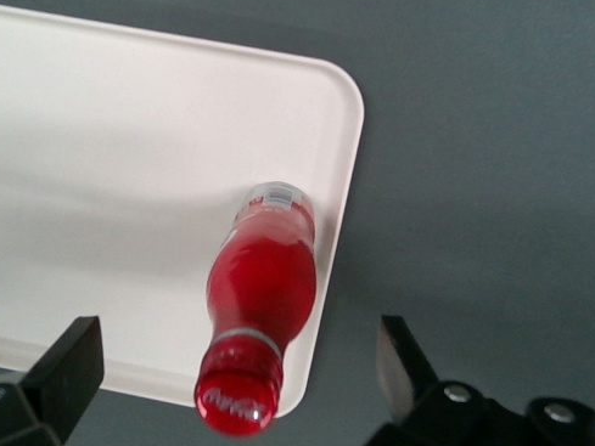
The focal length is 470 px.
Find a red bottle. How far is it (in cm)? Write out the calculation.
Pixel: (263, 274)
Edges: (207, 292), (303, 324)
Apparent size = √((303 − 207)² + (324 − 292)²) = 101 px
Physical size ≈ 4.6 cm
Distance = focal length × physical size ÷ apparent size = 470 × 4.6 ÷ 101 = 21.4 cm
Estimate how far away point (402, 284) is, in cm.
34.5
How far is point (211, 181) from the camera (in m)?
0.34
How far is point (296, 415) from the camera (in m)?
0.37
